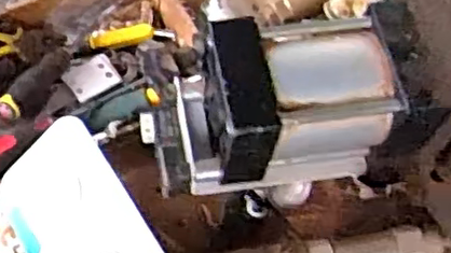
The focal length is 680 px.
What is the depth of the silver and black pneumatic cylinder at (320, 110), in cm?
40.6
